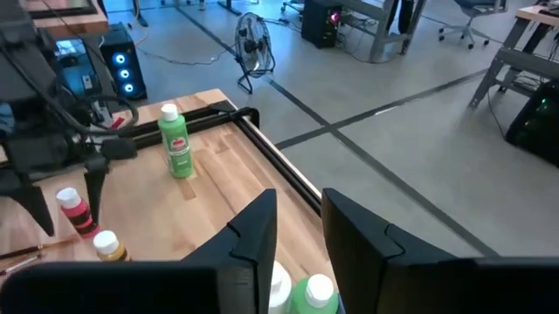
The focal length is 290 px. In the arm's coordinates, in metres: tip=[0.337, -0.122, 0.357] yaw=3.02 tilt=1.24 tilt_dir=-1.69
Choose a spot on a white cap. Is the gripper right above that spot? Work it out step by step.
White cap: pixel (319, 292)
Going straight down, the gripper lands: below the picture
Gap right in the picture ≈ 0.034 m
Gap up in the picture ≈ 0.062 m
Picture right, in the arm's axes = (cos(yaw), sin(yaw)) = (cos(3.02), sin(3.02)) = (-0.993, 0.121)
Picture up, in the arm's axes = (-sin(yaw), cos(yaw)) = (-0.121, -0.993)
Move = gap right × picture right + gap up × picture up = 0.034 × (-0.993, 0.121) + 0.062 × (-0.121, -0.993) = (-0.041, -0.057) m
New position = tip + move = (0.337, -0.122) + (-0.041, -0.057) = (0.296, -0.179) m
Distance to move = √((-0.041)² + (-0.057)²) = 0.070 m
Lined up (within 0.02 m)? 0.070 ≥ 0.02, so no
